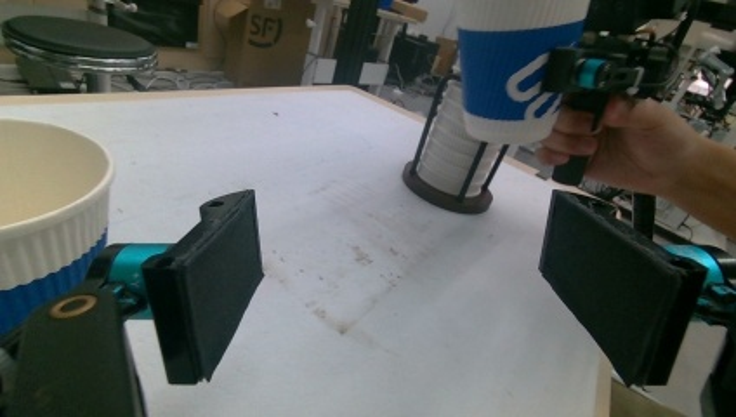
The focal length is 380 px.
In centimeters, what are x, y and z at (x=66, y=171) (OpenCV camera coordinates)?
(-12.4, -1.5, 15.4)

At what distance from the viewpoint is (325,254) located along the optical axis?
280 mm

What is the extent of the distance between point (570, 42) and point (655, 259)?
18.7 cm

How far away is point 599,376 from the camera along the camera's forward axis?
0.250 m

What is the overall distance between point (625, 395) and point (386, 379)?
304mm

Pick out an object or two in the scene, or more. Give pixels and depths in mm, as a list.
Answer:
- standing cup (44,216): 108 mm

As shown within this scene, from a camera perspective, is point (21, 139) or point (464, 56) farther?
point (464, 56)

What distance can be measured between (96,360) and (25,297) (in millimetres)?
96

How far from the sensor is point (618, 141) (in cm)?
29.8

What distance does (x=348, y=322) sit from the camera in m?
0.230

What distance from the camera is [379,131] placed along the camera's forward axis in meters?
0.568

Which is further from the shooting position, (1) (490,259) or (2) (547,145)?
(1) (490,259)

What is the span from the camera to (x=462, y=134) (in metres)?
0.380

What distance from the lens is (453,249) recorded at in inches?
13.18

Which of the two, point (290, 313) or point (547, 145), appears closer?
point (290, 313)

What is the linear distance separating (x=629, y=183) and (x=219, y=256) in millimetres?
345

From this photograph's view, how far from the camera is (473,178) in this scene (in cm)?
39.8

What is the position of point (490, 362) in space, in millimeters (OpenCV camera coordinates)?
(76, 96, 234)
